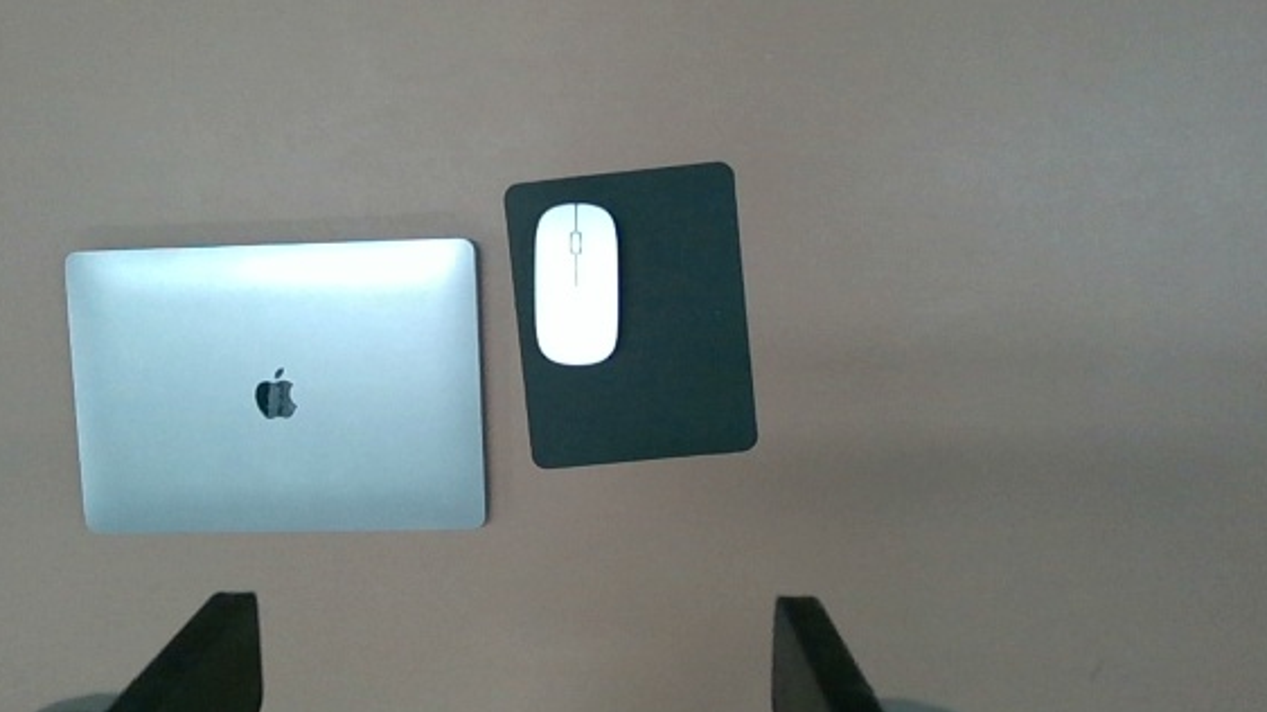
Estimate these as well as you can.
If the picture were mirrored top-to-bottom, would the laptop then sit nearer the top edge than the mouse?
Yes

Splitting the photo down the middle, which half would be wrong to throw away if the laptop is needed, left or right?
Left

Would placing the mouse require less free space than placing the laptop?
Yes

Which way would a fan aimed from the mouse at the laptop push the air, left or right as seen by the camera?
Left

If a lid made to fit the laptop were put over the mouse, would it be too small?
No

Calling sorted(objects, key=lambda o: o.y) on pixel coordinates with y pointing down, which is first, the mouse or the laptop?
The mouse

